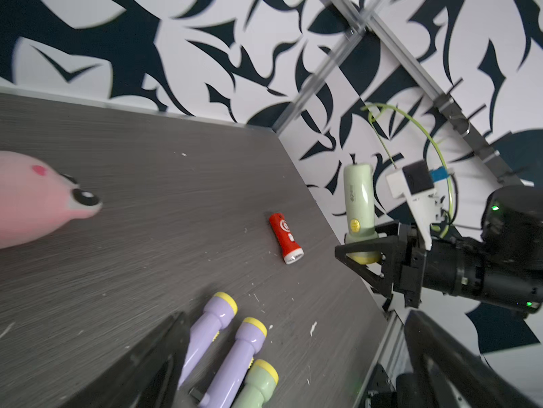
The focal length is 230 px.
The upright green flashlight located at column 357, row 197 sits 277 millimetres from the camera.
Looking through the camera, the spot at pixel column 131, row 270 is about 364 millimetres away.
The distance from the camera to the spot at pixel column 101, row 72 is 450 millimetres.
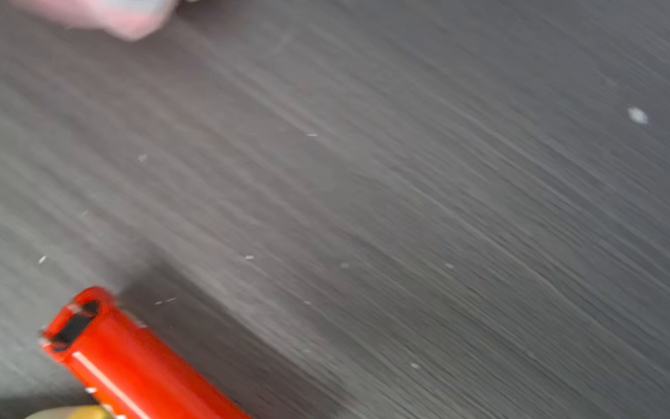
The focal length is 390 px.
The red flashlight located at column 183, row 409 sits 117 millimetres from the camera.
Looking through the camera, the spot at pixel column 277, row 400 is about 163 millimetres away.
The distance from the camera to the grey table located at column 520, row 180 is 207 millimetres.
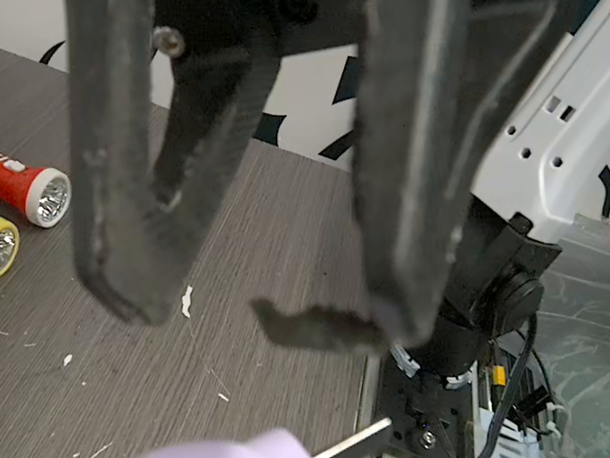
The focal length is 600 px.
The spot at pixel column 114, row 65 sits 70 millimetres from the camera.
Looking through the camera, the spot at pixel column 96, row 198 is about 67 millimetres away.
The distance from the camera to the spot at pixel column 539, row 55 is 100 millimetres.
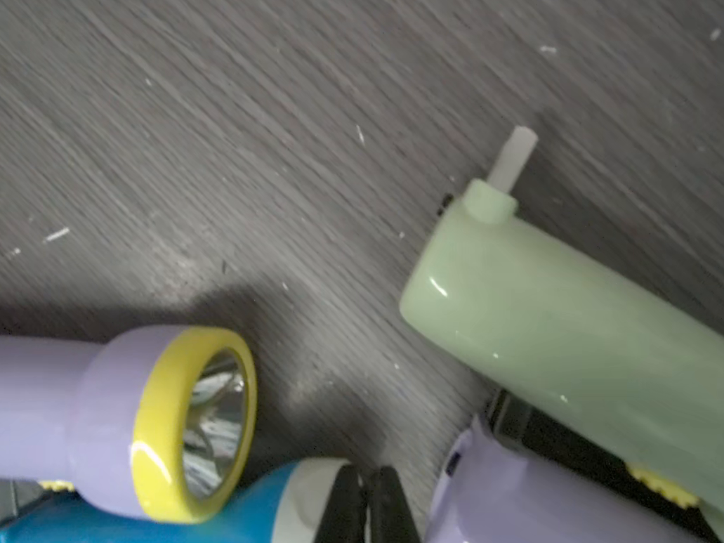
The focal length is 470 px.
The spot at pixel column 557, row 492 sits 121 millimetres from the camera.
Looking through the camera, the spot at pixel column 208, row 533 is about 130 millimetres away.
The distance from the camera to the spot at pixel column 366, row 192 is 139 millimetres.
